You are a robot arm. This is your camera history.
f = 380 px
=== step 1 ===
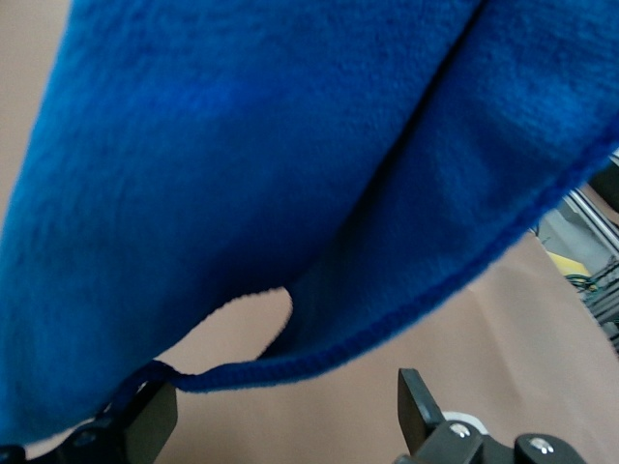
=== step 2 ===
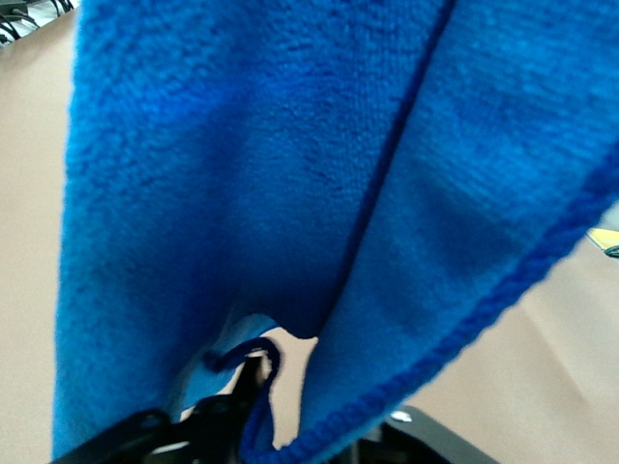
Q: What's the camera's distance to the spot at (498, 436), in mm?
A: 378 mm
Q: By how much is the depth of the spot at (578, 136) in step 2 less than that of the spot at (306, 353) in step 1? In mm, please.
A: 41 mm
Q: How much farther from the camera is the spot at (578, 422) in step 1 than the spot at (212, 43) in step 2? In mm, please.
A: 430 mm
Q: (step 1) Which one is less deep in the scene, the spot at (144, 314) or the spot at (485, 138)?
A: the spot at (485, 138)
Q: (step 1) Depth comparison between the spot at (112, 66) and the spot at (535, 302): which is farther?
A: the spot at (535, 302)
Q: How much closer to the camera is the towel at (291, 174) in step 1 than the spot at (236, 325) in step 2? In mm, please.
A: 40 mm
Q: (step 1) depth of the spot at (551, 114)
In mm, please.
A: 72 mm
